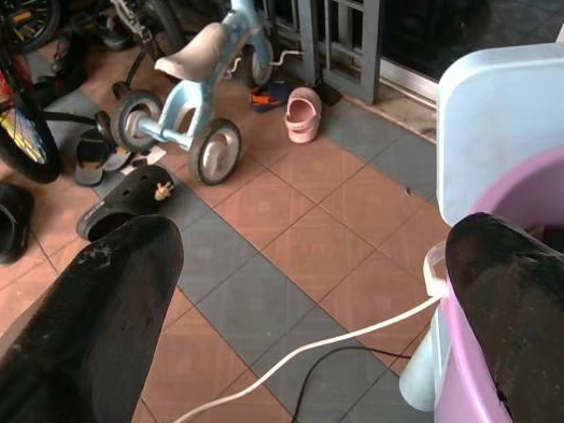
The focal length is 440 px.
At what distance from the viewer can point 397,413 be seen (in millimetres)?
792

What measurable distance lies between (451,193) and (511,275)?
364 millimetres

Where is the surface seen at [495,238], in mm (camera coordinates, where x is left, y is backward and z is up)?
(-43, -86, -5)

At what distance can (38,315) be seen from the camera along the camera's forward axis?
61 millimetres

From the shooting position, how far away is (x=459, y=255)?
9.7 centimetres

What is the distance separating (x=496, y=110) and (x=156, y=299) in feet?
1.161

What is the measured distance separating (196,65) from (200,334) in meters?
0.646

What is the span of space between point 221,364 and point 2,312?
0.557m

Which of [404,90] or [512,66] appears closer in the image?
[512,66]

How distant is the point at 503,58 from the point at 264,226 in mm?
774

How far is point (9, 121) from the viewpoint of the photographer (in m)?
1.144

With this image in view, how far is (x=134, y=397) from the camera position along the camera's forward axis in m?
0.075

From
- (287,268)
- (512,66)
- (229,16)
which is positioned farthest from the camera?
(229,16)

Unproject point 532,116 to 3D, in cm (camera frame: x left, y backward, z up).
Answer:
(-20.8, -35.7, 7.9)

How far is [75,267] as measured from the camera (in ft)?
0.231

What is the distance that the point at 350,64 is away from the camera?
1.249 meters

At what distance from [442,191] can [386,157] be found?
73.7cm

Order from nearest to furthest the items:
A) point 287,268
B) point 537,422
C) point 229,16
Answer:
1. point 537,422
2. point 287,268
3. point 229,16

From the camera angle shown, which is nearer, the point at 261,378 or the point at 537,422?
the point at 537,422

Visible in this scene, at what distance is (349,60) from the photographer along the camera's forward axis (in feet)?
4.083

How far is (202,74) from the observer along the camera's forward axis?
43.47 inches

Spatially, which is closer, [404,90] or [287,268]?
[287,268]

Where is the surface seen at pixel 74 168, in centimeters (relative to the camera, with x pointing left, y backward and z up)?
(60.3, -127.5, 12.5)
